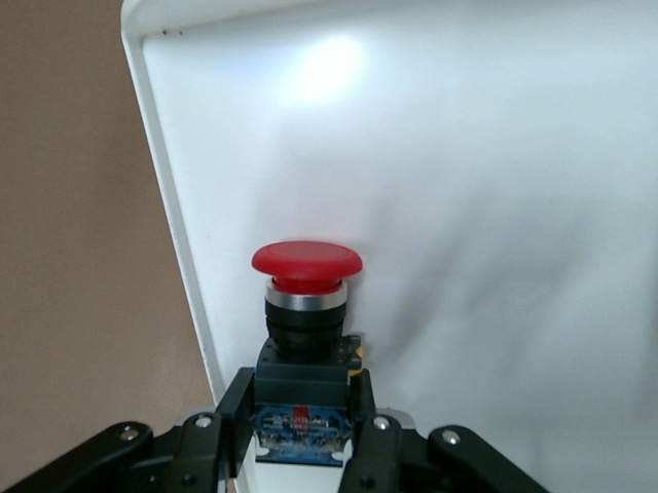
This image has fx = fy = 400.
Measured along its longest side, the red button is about 38 mm.
